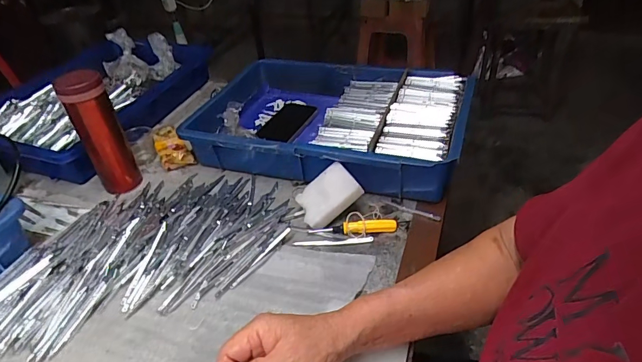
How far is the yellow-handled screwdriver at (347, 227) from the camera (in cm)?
54.6
